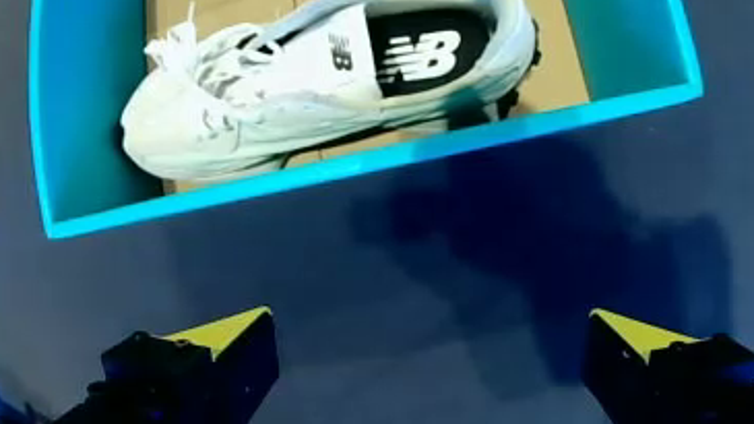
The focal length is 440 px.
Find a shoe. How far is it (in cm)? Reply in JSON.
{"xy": [364, 63], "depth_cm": 21.3}
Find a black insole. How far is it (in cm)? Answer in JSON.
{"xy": [428, 48], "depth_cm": 27.4}
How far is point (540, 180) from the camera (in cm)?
32.2
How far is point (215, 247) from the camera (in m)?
0.317
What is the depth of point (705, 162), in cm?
32.6
